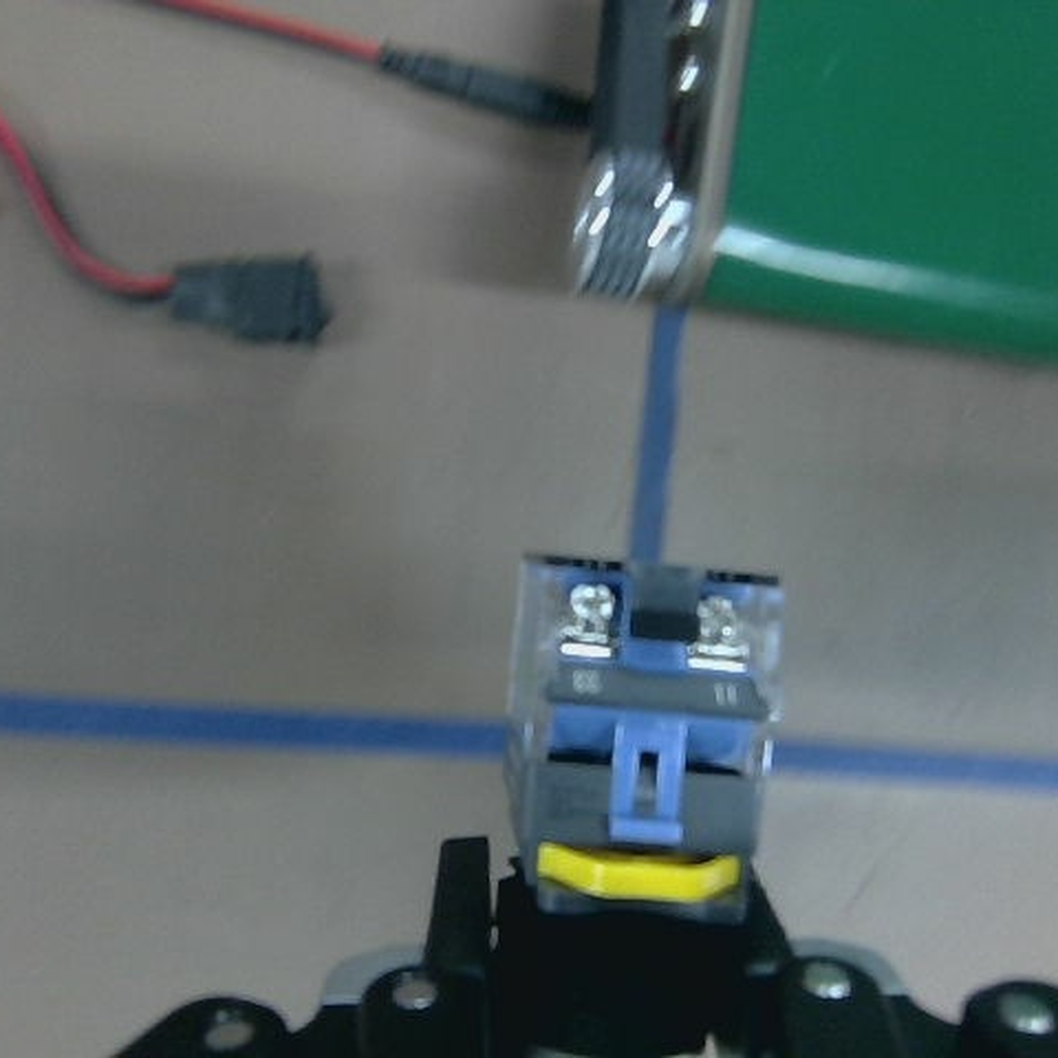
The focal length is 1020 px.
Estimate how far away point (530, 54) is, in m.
0.278
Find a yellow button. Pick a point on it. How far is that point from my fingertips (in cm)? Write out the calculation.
Where the fingertips would meet: pixel (587, 899), depth ≈ 16.0 cm
Yellow button: pixel (613, 876), depth ≈ 11.6 cm
Ahead = object depth - fingertip depth = 11.6 - 16.0 = -4.4 cm
Right of the fingertips ≈ -0.1 cm
Down from the fingertips ≈ -1.9 cm
Straight-line distance = √(ahead² + right² + down²) = √((-4.4)² + (-0.1)² + (-1.9)²) = 4.8 cm
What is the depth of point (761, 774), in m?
0.122
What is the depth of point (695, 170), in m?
0.214
